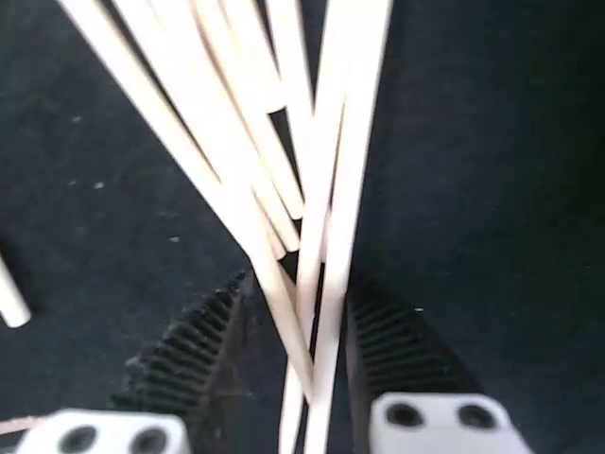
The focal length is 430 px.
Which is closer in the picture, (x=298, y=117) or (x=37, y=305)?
(x=298, y=117)

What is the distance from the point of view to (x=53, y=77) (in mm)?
99

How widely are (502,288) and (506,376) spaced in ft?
0.113

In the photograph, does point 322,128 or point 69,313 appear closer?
point 322,128

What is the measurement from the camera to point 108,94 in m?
0.100

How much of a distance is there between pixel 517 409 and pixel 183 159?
132 mm

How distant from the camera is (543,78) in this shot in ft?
0.316

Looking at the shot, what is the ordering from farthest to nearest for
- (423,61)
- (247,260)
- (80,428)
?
1. (247,260)
2. (423,61)
3. (80,428)

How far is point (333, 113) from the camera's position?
0.096 m

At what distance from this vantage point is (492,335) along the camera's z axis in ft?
0.422

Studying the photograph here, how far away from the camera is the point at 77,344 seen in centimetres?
13.4

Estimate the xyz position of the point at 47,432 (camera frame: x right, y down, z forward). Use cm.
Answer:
(-4.3, 3.6, 7.3)

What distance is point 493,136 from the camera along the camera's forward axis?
103mm

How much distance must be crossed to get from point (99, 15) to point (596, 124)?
0.114 m

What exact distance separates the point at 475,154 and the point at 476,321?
0.051m

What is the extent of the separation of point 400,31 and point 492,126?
0.031 m

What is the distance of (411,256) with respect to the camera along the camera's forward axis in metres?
0.118

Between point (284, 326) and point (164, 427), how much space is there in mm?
46

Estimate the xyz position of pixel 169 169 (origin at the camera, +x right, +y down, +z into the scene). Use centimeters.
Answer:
(-3.2, -1.3, 10.8)

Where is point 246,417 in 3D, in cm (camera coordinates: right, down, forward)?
(-1.7, 6.7, 14.7)

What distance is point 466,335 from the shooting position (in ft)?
0.423

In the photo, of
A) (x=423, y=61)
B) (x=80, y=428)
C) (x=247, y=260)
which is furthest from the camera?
(x=247, y=260)
